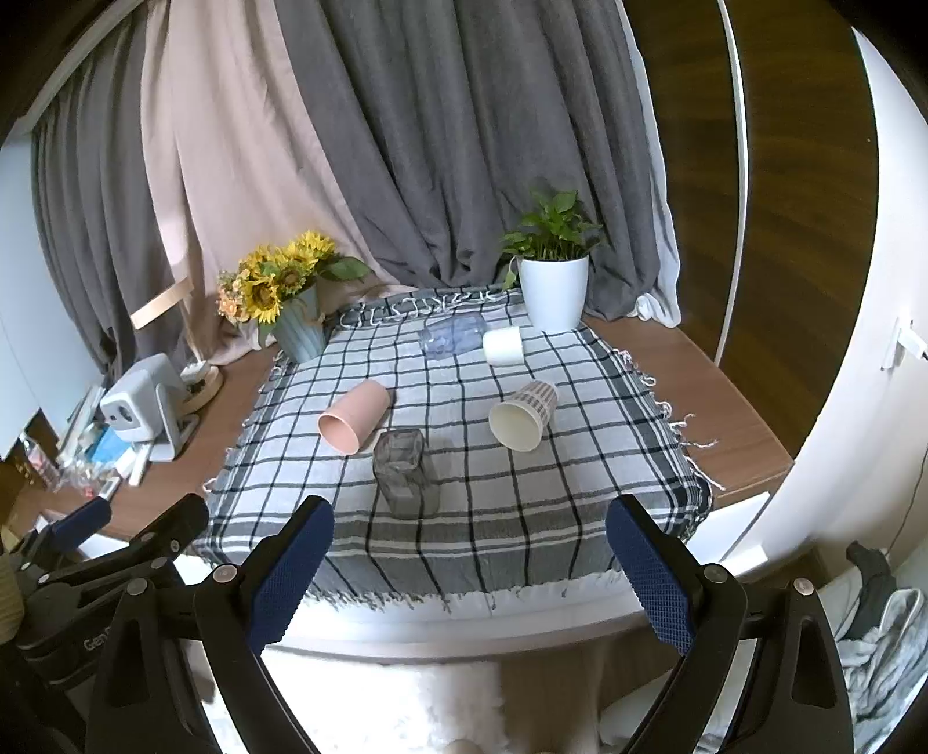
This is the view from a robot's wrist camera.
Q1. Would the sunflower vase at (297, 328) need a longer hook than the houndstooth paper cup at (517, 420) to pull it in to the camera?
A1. yes

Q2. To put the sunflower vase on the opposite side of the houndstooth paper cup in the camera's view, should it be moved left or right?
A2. right

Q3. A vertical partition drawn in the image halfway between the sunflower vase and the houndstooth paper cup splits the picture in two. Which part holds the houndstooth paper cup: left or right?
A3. right

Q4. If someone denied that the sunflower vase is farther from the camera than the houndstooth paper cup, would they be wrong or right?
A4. wrong

